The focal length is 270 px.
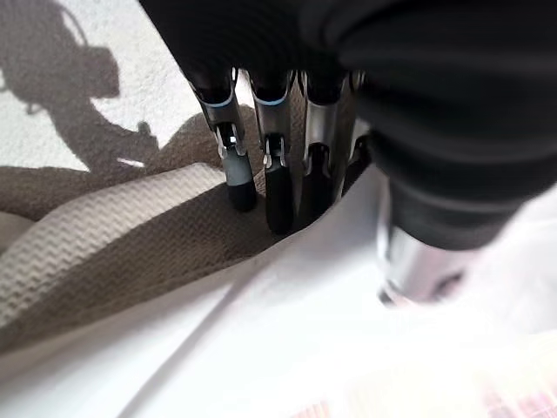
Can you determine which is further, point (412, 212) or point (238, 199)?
point (238, 199)

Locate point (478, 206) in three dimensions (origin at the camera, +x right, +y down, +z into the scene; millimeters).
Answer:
(42, -4, 59)

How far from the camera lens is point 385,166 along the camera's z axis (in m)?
0.066

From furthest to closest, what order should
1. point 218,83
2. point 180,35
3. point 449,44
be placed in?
point 218,83 → point 180,35 → point 449,44

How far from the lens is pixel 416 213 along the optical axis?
2.81 inches

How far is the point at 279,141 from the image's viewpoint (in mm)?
127

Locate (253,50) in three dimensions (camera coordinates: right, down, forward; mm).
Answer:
(-7, -41, 65)

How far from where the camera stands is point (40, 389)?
105mm

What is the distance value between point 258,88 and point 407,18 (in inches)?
3.06

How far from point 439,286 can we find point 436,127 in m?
0.059

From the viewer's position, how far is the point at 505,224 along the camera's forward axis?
0.066 meters

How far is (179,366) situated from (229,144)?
98 millimetres

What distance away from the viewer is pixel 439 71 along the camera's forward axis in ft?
0.151

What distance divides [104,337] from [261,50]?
12.2 cm

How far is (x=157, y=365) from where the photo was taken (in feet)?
0.371

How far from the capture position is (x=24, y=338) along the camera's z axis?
0.384 feet

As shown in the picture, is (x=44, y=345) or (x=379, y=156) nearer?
(x=379, y=156)

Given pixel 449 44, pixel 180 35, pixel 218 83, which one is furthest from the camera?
pixel 218 83

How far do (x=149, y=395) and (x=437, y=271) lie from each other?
123 mm

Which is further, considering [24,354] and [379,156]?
[24,354]

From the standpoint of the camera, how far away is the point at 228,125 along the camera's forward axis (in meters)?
0.121

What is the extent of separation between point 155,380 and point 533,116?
14.4 centimetres

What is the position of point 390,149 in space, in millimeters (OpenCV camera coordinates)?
(24, -17, 63)
